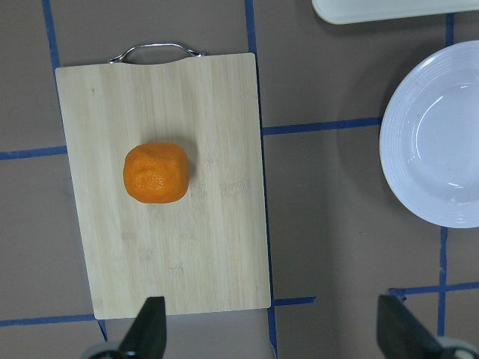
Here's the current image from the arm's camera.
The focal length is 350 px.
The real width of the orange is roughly 7.3 cm.
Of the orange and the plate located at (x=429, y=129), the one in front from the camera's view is the orange.
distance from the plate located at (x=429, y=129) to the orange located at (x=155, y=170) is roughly 33.9 cm
